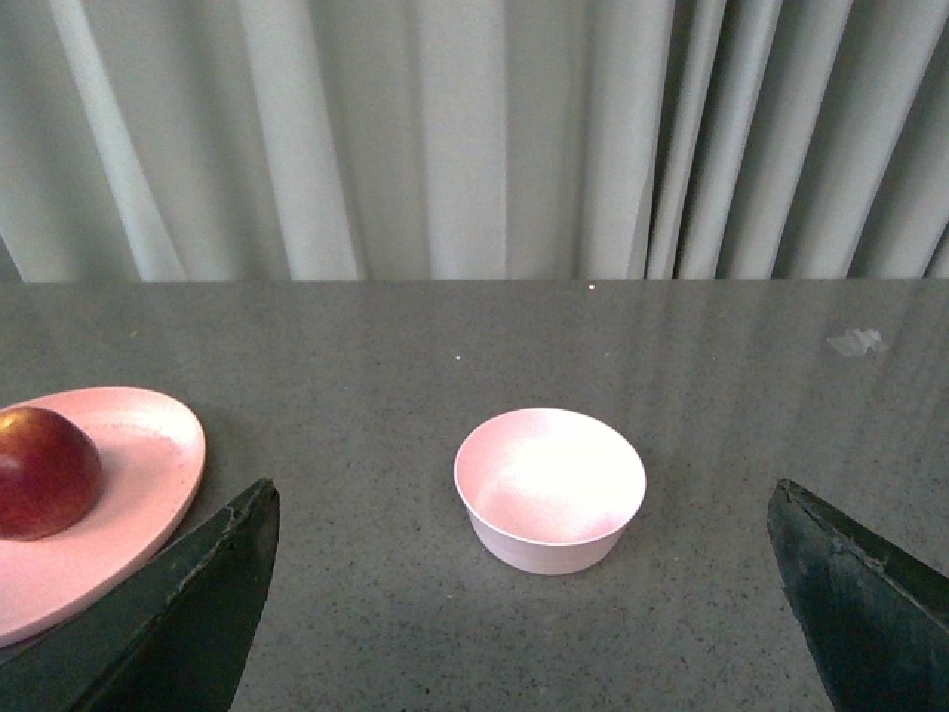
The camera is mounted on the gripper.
**Question:** How many m is the apple from the camera along each axis? The axes are x right, y down, z forward; give signed x, y, z.
**Answer:** (-0.270, 0.064, 0.372)

